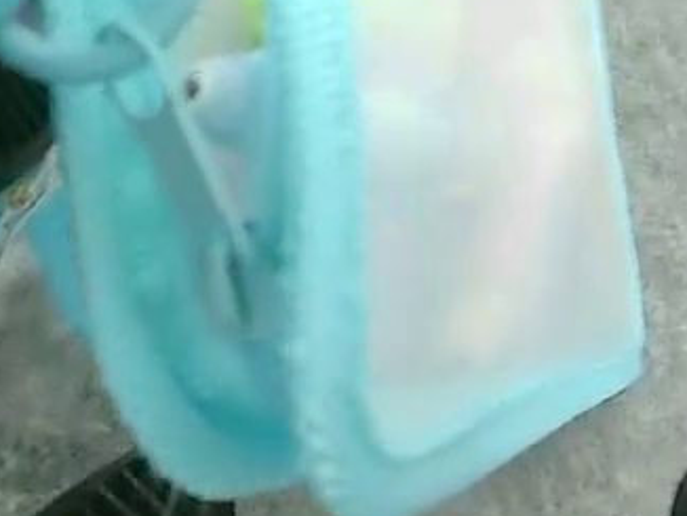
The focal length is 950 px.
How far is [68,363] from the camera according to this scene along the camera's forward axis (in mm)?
204

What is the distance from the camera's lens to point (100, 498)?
10.7 cm

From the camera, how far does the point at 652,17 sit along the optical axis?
29.9cm

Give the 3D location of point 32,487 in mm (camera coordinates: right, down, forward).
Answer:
(-65, 48, 197)

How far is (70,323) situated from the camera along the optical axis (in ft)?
0.674

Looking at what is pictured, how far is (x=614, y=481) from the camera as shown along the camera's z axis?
0.257m

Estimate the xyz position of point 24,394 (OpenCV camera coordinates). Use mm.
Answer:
(-68, 29, 199)

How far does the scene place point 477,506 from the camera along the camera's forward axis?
23.9 cm

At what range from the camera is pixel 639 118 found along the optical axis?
288 millimetres

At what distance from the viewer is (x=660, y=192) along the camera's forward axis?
285 mm

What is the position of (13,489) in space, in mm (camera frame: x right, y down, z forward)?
(-68, 48, 195)

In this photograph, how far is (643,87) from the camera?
29.1 centimetres
